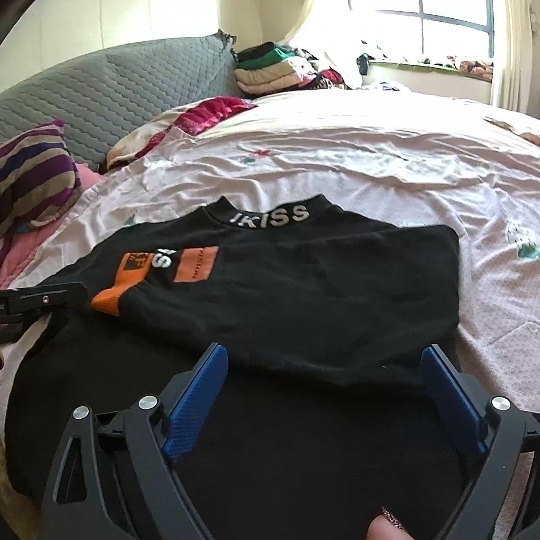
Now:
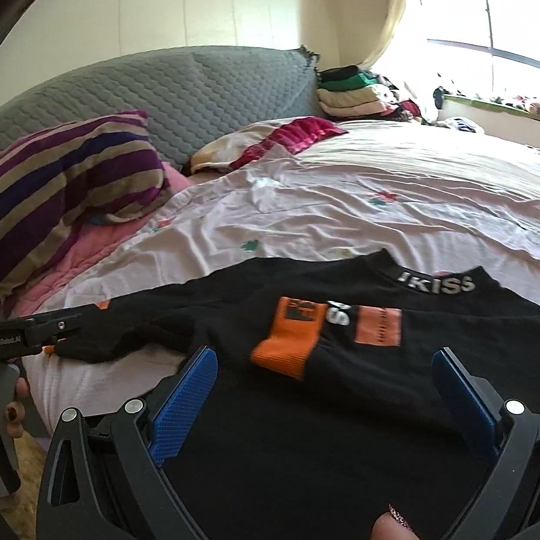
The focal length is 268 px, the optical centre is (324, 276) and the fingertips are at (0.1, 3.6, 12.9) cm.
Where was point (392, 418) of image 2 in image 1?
[175, 344]
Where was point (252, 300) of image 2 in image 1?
[108, 261]
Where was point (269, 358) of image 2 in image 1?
[99, 302]
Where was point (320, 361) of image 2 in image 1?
[131, 298]
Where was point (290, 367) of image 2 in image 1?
[112, 307]
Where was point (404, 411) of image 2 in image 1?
[182, 335]
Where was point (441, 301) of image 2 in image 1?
[267, 234]
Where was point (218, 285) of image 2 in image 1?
[93, 256]
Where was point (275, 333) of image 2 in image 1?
[115, 284]
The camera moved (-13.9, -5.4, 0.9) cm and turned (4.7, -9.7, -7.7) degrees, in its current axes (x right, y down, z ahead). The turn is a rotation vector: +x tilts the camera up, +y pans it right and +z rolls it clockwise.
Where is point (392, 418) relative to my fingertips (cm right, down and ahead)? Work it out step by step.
Match in image 1: (175, 344)
Lens distortion: too large to triangulate
Depth ~ 17.5 cm
Right of the camera ~ 5.1 cm
Down from the camera ~ 10.5 cm
Offset = (right, down, depth) - fingertips = (5.1, 10.5, 17.5) - (0.1, 3.6, 12.9) = (5.0, 6.9, 4.6) cm
Between the fingers? no
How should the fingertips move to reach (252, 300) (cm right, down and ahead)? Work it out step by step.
Match in image 1: (108, 261)
Lens distortion: too large to triangulate
Depth ~ 28.5 cm
Right of the camera ~ -7.8 cm
Down from the camera ~ 2.6 cm
Offset = (right, down, depth) - fingertips = (-7.8, 2.6, 28.5) - (0.1, 3.6, 12.9) = (-7.9, -1.0, 15.6) cm
Between the fingers? no
